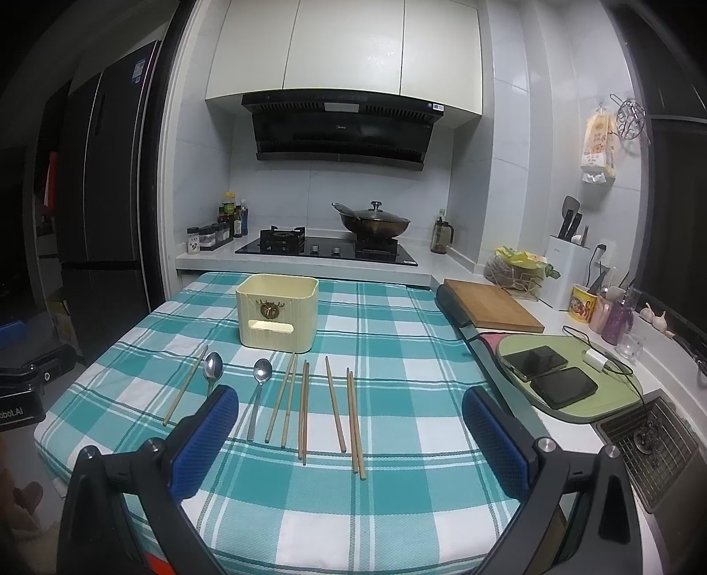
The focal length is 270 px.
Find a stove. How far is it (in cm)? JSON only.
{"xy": [276, 242], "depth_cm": 116.3}
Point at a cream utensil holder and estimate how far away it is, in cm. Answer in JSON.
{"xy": [276, 306], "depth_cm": 50.9}
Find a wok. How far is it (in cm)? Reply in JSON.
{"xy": [371, 222], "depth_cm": 108.3}
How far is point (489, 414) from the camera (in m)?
0.09
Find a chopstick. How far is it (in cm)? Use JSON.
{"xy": [335, 406], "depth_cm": 42.1}
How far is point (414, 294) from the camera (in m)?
0.93
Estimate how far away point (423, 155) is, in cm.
121.1
